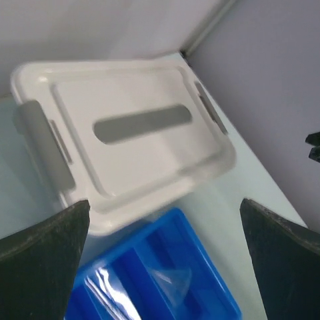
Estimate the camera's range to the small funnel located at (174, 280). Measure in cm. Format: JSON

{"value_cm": 43.4}

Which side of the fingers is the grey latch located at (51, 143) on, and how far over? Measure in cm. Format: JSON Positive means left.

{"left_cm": 12.1}

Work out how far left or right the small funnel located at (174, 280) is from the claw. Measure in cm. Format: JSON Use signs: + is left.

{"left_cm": -1.5}

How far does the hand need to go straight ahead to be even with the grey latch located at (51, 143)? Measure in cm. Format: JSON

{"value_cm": 11.1}

